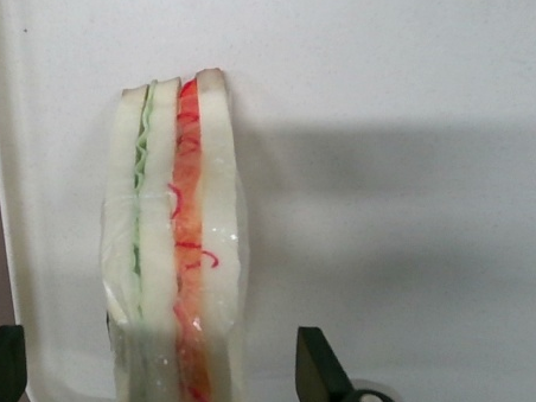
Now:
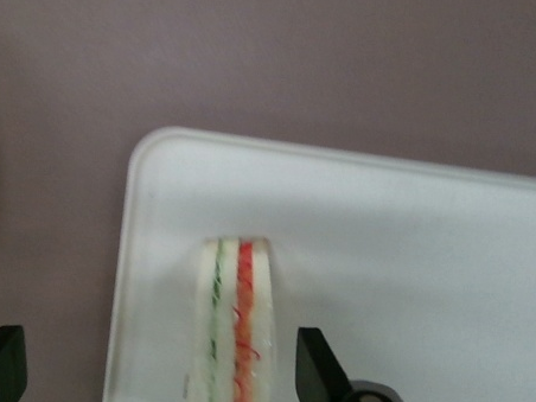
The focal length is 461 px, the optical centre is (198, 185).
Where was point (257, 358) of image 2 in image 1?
[214, 264]
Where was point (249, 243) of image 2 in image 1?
[192, 80]
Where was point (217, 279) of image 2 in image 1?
[141, 145]
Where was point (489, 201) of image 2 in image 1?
out of view
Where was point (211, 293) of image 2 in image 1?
[133, 170]
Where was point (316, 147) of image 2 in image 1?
out of view
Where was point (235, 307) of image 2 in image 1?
[171, 184]
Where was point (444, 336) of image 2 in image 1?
out of view
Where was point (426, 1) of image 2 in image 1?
out of view
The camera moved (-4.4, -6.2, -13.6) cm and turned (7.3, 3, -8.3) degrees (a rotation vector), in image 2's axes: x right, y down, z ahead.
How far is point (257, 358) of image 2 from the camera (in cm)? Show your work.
Same point in image 1: (214, 264)
Lens distortion: small
With the camera's turn undone = (214, 264) rotated by (-7.3, -3, 8.3) degrees = (174, 326)
Parallax in x = 174 − 257 = -83 px
Pixels from centre = 174 − 198 = -24 px
Depth = (focal length × move right − pixels from centre × move ahead) / parallax = (461 × (-4.4) − (-24) × (-13.6)) / (-83) = (-2028.4 − 326.4) / (-83) = -2354.8 / (-83) = 28.4 cm
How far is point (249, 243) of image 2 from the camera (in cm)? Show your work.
Same point in image 1: (192, 80)
Lens distortion: small
With the camera's turn undone = (192, 80) rotated by (-7.3, -3, 8.3) degrees = (179, 139)
Parallax in y = 139 − 243 = -104 px
Pixels from centre = 139 − 185 = -46 px
Depth = (focal length × move down − pixels from centre × move ahead) / parallax = (461 × (-6.2) − (-46) × (-13.6)) / (-104) = (-2858.2 − 625.6) / (-104) = -3483.8 / (-104) = 33.5 cm
